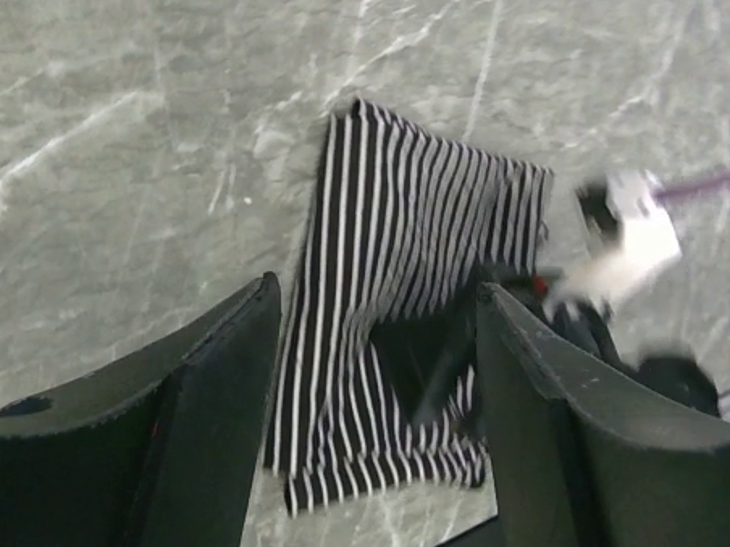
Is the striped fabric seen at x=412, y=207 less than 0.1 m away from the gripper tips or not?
no

